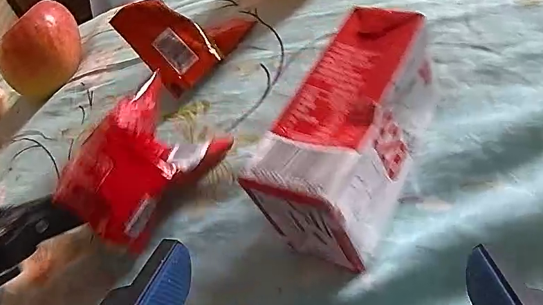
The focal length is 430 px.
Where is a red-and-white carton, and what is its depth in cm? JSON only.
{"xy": [325, 173], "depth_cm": 11.7}
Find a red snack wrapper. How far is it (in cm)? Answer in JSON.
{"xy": [122, 173], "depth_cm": 16.0}
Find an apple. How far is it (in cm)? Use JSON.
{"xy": [41, 45], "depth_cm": 30.9}
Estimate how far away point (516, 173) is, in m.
0.144
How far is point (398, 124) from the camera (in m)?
0.144
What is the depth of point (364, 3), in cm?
25.3
